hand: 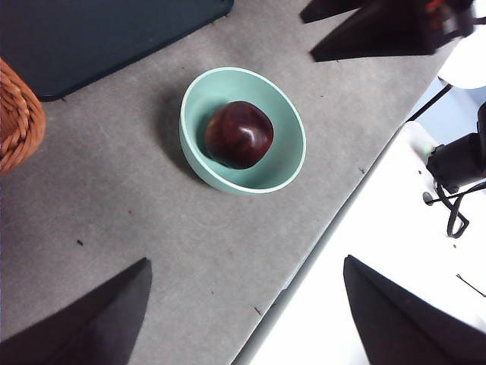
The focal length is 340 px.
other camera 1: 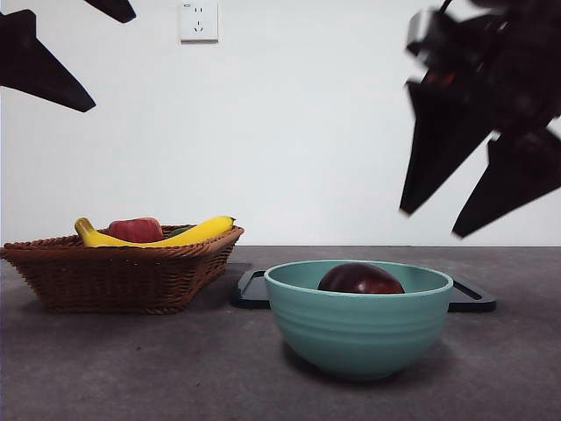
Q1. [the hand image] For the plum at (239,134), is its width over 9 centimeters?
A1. nope

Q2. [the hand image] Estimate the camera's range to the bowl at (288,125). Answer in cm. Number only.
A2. 33.8

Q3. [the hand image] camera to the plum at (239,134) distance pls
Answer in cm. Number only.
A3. 29.6

